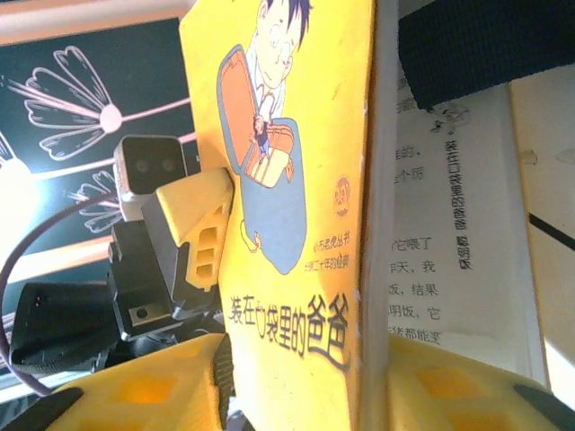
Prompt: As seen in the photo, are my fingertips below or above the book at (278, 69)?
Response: The fingertips appear below the book at (278, 69) in the photo.

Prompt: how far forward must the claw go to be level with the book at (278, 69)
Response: The book at (278, 69) is 0.056m ahead.

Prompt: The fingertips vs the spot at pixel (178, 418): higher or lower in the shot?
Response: In the shot, the fingertips appear higher than the spot at pixel (178, 418).

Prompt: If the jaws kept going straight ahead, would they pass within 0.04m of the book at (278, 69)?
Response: no

